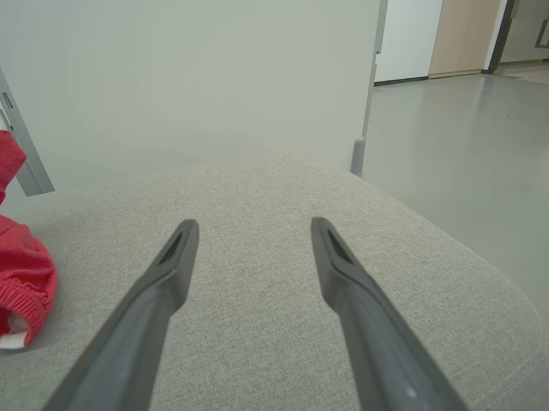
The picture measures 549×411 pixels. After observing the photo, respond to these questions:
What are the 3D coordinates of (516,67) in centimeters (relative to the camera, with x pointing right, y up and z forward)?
(302.5, 173.7, 370.7)

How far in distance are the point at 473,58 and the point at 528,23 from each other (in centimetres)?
67.1

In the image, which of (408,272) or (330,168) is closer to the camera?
(408,272)

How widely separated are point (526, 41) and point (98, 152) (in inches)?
191.27

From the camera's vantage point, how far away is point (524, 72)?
11.667 feet

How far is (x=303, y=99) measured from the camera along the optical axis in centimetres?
86.5

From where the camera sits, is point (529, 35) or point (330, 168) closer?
point (330, 168)

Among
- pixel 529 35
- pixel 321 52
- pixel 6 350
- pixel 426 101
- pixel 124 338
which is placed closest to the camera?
pixel 124 338

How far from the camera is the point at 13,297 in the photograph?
180 millimetres

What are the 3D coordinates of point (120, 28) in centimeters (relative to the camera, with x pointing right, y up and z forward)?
(-34.7, 40.4, 59.5)

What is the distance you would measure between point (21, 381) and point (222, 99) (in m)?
0.72

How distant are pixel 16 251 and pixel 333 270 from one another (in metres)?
0.25

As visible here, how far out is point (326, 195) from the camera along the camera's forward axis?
40.9cm

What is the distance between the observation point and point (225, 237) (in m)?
0.31

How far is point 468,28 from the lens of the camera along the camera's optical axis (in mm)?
3374

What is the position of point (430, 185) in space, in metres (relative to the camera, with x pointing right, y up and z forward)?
(0.718, 0.093, 1.384)

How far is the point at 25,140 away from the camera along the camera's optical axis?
61.4cm

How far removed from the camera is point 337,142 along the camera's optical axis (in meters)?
1.00

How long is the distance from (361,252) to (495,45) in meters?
4.56

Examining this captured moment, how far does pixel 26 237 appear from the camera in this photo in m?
0.22

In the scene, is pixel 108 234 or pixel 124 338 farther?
pixel 108 234

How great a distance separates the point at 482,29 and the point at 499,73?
57.1 cm

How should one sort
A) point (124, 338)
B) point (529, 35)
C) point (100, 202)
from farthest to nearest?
point (529, 35) → point (100, 202) → point (124, 338)
